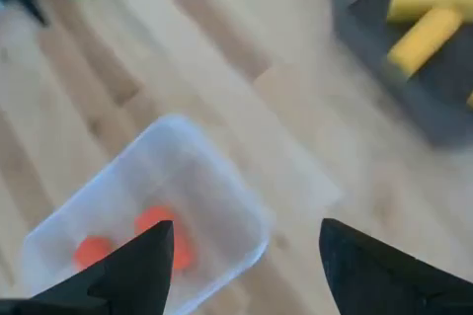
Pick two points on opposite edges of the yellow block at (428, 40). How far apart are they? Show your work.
Physical span ~ 2.9 cm
Endpoints: (414, 26), (438, 50)
Apparent span = sqrt((438 - 414)**2 + (50 - 26)**2) = 34 px
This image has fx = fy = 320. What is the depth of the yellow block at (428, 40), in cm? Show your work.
Distance from the camera = focal length * physical span / apparent span = 320 * 2.9 / 34 = 27.3 cm
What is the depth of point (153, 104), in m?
0.367
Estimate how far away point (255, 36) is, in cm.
34.7
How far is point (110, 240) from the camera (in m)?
0.351
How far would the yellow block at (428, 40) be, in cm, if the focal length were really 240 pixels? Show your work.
Distance from the camera = focal length * physical span / apparent span = 240 * 2.9 / 34 = 20.5 cm
